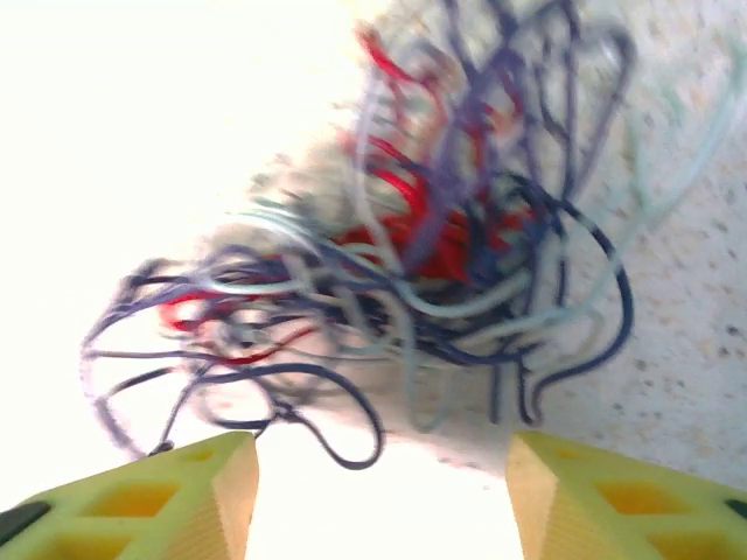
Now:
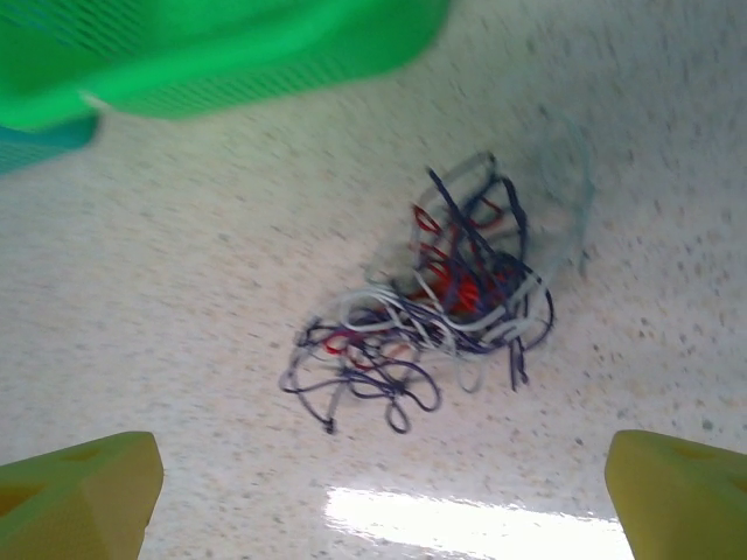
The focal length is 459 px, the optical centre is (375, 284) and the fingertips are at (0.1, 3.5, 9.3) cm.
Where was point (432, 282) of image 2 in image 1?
[386, 212]
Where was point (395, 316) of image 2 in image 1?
[303, 273]
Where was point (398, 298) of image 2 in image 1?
[314, 237]
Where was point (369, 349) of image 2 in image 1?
[246, 328]
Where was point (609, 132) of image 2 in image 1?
out of view
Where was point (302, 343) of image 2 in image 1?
[120, 305]
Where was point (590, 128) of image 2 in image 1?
out of view
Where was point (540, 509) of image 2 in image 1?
out of view
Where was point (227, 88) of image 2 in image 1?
out of view
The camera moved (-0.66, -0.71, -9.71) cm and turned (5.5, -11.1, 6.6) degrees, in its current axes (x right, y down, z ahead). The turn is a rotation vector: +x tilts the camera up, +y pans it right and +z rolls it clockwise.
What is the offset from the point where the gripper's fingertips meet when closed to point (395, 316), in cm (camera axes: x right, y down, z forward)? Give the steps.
In image 1: (303, 273)
Lens distortion: small
Without the rotation = (303, 273) rotated by (-5.5, 11.1, -6.6) degrees = (394, 320)
Shift in y = 320 - 316 = 4 px, too small to triangulate
Depth: about 19.4 cm
Right of the camera = (x - centre x) * depth / focal length = (395 - 375) * 19.4 / 459 = 0.8 cm
Down from the camera = (y - centre y) * depth / focal length = (316 - 284) * 19.4 / 459 = 1.4 cm
From the fingertips = (right, down, depth) - fingertips = (0.8, 1.4, 19.4) - (0.1, 3.5, 9.3) = (0.7, -2.1, 10.1) cm
If I closed now, would that point be between the fingertips? no
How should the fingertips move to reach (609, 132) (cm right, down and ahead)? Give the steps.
In image 1: out of view, so can't triangulate
Depth: about 18.9 cm
Right of the camera: about 9.8 cm
Down from the camera: about -6.4 cm
From the fingertips = (right, down, depth) - fingertips = (9.8, -6.4, 18.9) - (0.1, 3.5, 9.3) = (9.7, -9.9, 9.6) cm
If I closed now, would that point be between the fingertips? no
